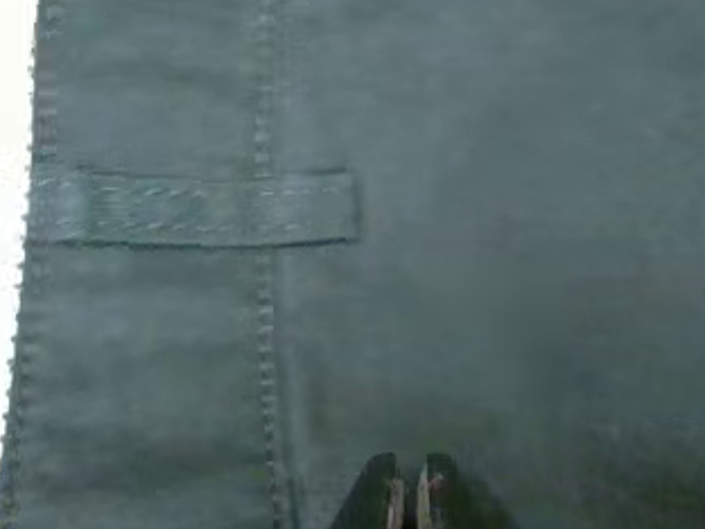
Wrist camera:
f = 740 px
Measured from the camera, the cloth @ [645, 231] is 146 mm away.
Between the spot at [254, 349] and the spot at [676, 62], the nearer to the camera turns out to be the spot at [254, 349].
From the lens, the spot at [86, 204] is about 127 mm away.
